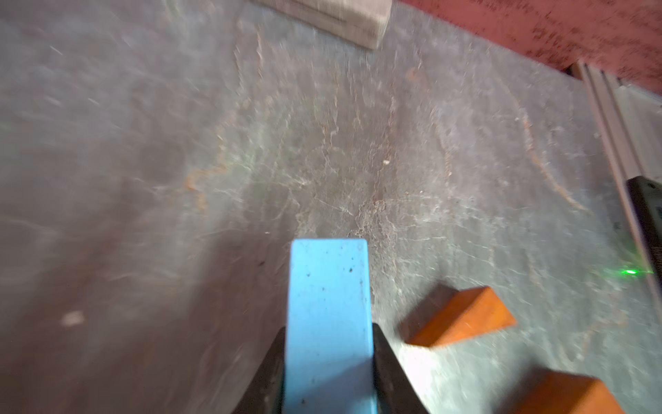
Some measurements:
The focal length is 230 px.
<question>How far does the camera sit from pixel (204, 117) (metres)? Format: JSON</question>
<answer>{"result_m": 0.195}</answer>
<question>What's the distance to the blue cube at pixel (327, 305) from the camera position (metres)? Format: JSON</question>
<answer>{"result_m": 0.077}</answer>
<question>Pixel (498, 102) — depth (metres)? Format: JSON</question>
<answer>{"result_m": 0.287}</answer>
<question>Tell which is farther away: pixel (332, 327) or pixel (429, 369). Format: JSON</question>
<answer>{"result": "pixel (429, 369)"}</answer>
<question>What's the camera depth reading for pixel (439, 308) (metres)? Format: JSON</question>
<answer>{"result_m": 0.171}</answer>
